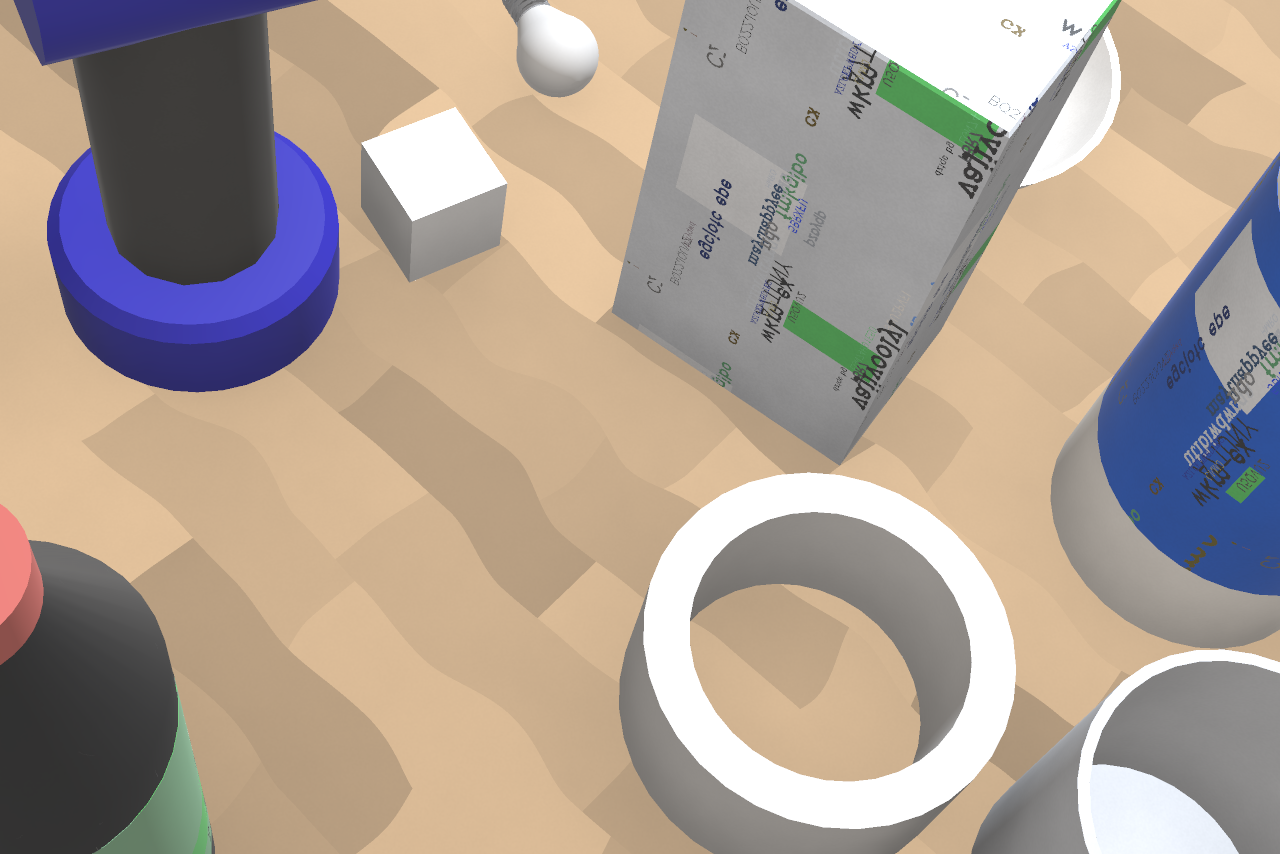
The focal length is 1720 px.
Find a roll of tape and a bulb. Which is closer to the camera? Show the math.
Roll of tape: pixel (870, 574), depth ~ 49.5 cm
Bulb: pixel (552, 48), depth ~ 57.0 cm
Compare the depths: 49.5 < 57.0
Closer to the camera: roll of tape
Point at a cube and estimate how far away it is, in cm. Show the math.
Position in the image: (432, 193)
Opposite edges: (405, 126), (461, 260)
Size in the image = sqrt((461 - 405)**2 + (260 - 126)**2) = 145 px
Actual size ~ 4.5 cm
Distance from the camera = focal length * actual size / size in the image = 1720 * 4.5 / 145 = 53.4 cm
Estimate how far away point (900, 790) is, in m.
0.436
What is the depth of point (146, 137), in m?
0.437
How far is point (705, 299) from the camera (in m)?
0.515
